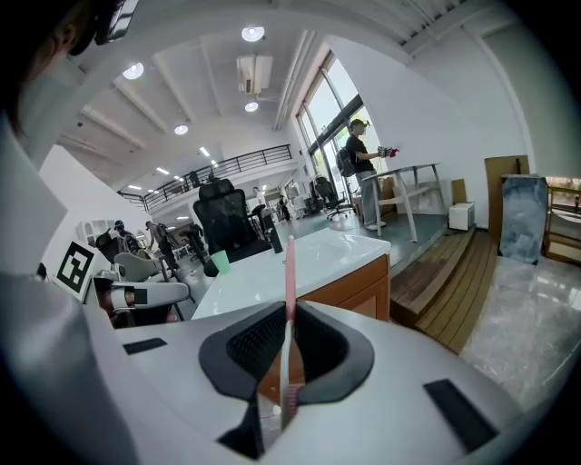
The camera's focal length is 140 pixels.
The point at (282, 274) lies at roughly 0.41 m from the camera.
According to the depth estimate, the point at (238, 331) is 0.06 m from the camera.
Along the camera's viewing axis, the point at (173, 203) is 5.01 m out.
